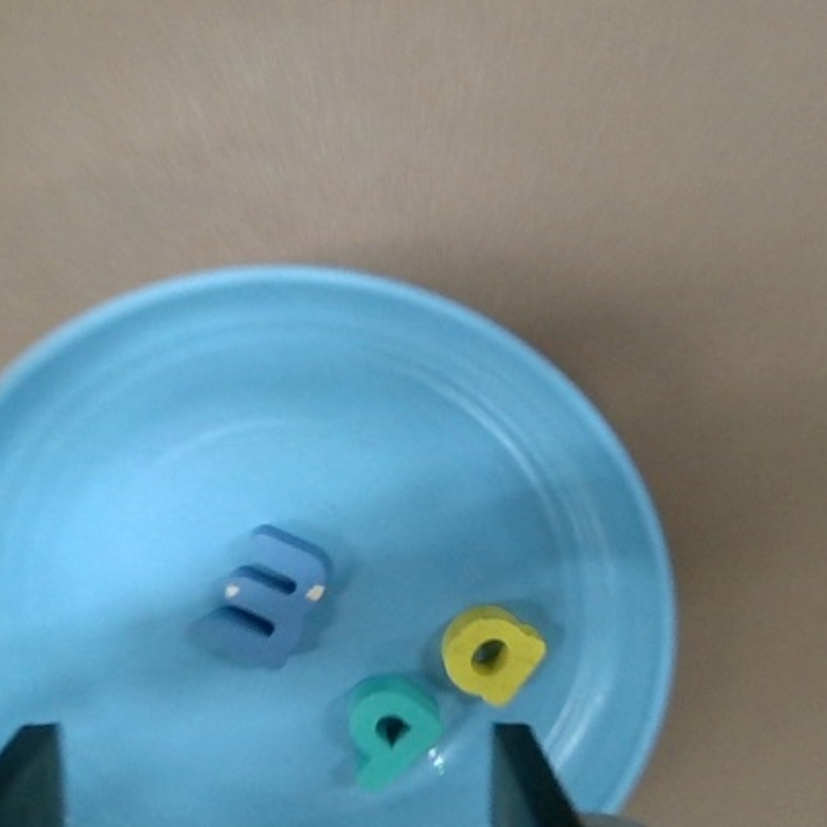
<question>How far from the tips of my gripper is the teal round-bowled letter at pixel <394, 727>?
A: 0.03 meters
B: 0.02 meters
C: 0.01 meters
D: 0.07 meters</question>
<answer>D</answer>
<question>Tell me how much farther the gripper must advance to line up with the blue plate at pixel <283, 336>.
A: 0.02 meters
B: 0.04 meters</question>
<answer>B</answer>
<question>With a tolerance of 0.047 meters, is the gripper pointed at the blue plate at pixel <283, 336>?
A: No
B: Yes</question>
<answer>A</answer>
